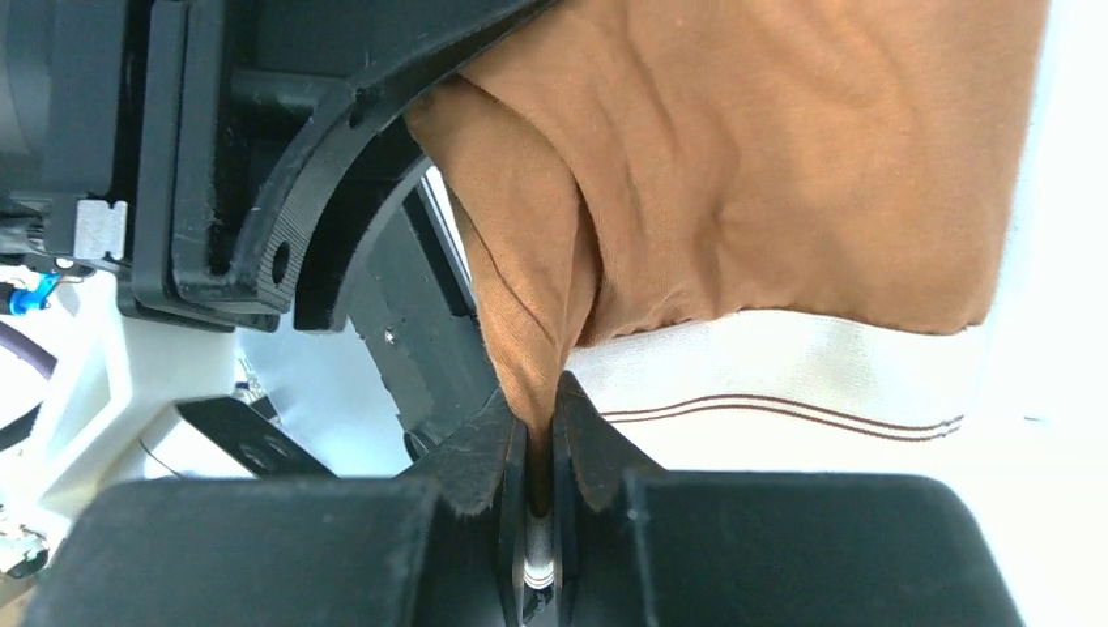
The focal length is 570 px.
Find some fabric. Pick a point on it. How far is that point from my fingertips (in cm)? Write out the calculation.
Where the fingertips would meet: at (538, 382), depth ≈ 14.9 cm
Fabric: at (710, 157), depth ≈ 14.9 cm
Ahead = object depth - fingertip depth = 14.9 - 14.9 = 0.0 cm
Right of the fingertips ≈ 4.5 cm
Down from the fingertips ≈ -5.9 cm
Straight-line distance = √(ahead² + right² + down²) = √(0.0² + 4.5² + (-5.9)²) = 7.4 cm
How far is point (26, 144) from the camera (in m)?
0.104
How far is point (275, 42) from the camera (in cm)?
10.8
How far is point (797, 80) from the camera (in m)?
0.133
